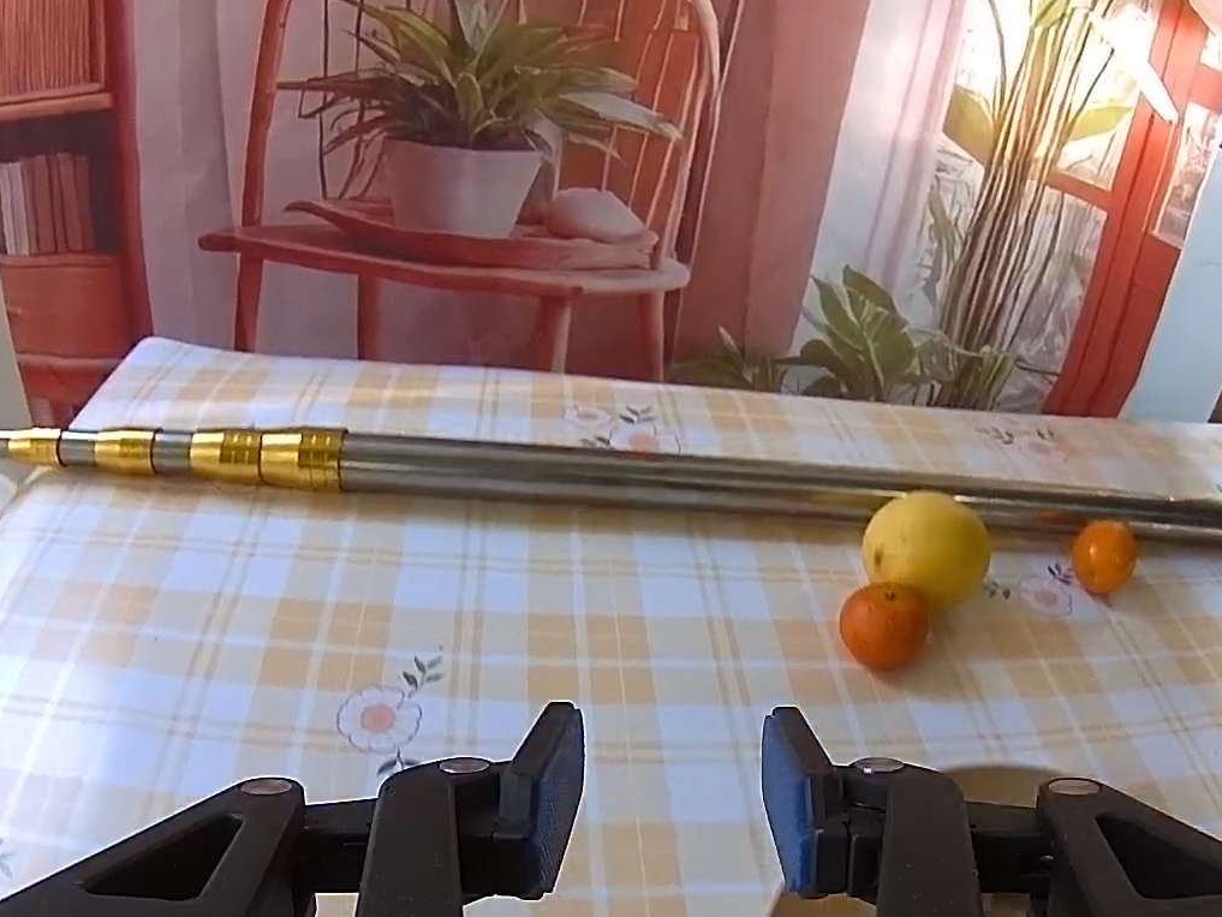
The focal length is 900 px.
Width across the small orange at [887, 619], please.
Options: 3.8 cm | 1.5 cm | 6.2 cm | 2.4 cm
3.8 cm
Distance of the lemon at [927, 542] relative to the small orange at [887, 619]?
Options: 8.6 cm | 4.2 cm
4.2 cm
